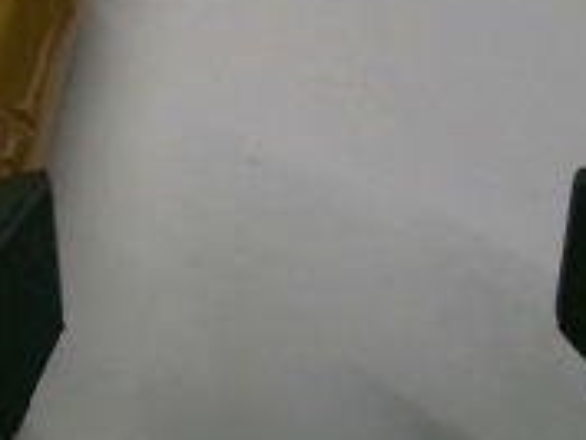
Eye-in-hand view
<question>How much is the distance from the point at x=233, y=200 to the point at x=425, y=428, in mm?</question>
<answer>60 mm</answer>
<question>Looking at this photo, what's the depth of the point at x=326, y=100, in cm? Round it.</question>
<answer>17 cm</answer>
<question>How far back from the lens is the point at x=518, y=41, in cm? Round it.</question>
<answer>19 cm</answer>
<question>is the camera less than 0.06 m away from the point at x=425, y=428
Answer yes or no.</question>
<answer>no</answer>
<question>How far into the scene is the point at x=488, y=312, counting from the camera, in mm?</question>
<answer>148 mm</answer>
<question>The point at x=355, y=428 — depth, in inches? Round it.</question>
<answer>5 in</answer>
